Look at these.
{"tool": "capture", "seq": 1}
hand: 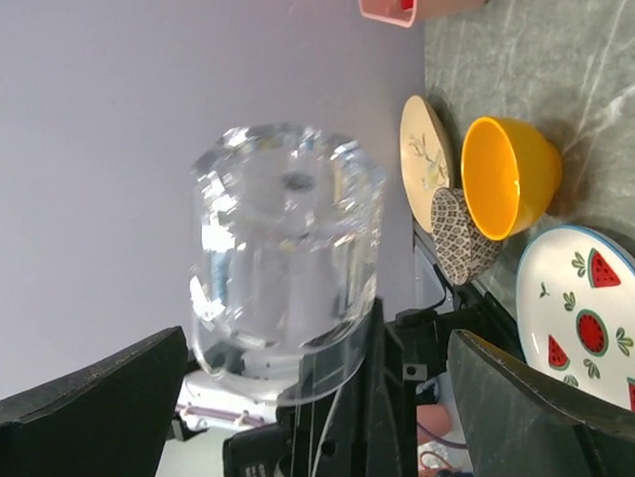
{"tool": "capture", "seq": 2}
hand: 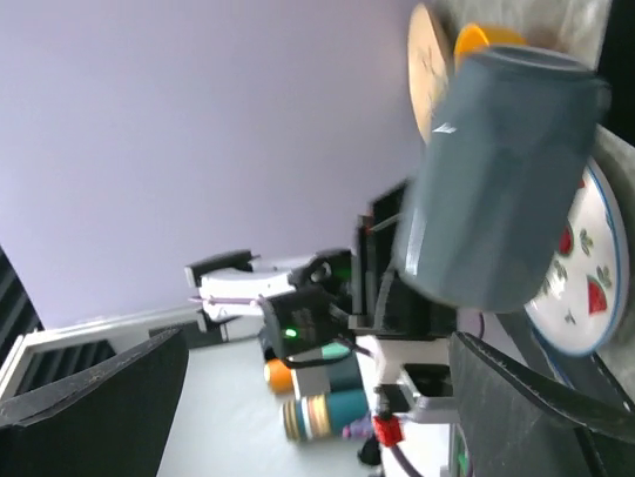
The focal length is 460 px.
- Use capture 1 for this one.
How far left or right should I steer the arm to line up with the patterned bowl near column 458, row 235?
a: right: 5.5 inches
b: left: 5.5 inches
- a
